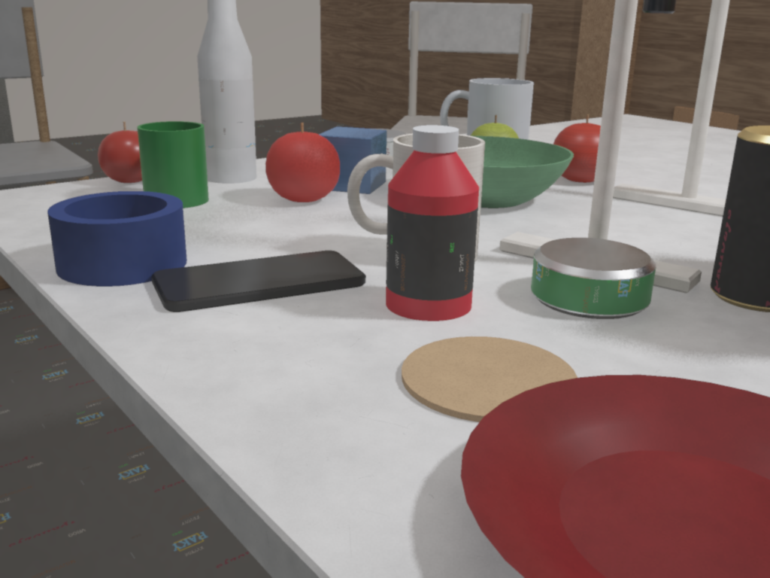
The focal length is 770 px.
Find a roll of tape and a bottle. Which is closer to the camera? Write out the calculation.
Roll of tape: at (116, 240), depth: about 55.7 cm
Bottle: at (431, 230), depth: about 49.6 cm
Depths: 49.6 < 55.7
Closer: bottle
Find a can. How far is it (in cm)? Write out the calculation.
Pixel: (592, 278)
Edges: (532, 271), (653, 284)
Apparent size = sqrt((653 - 532)^2 + (284 - 271)^2) = 122 px
Physical size: about 8.2 cm
Distance from the camera = focal length * physical size / apparent size = 770 * 8.2 / 122 = 51.8 cm
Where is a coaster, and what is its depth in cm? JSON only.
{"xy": [477, 373], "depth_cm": 43.9}
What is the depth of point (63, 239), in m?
0.56
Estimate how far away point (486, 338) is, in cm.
48.4
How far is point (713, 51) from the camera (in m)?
0.76
